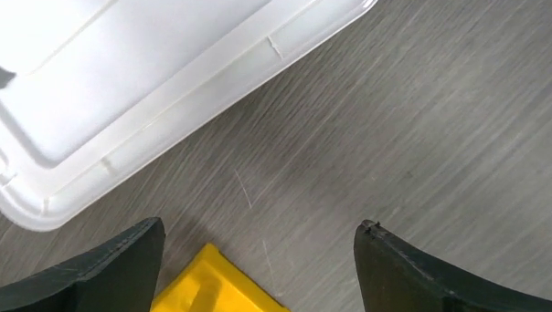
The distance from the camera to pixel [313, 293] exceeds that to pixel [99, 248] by 16.2 cm.
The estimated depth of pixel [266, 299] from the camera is 26.9 cm.
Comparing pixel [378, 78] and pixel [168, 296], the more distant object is pixel [168, 296].
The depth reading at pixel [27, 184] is 26.1 cm.
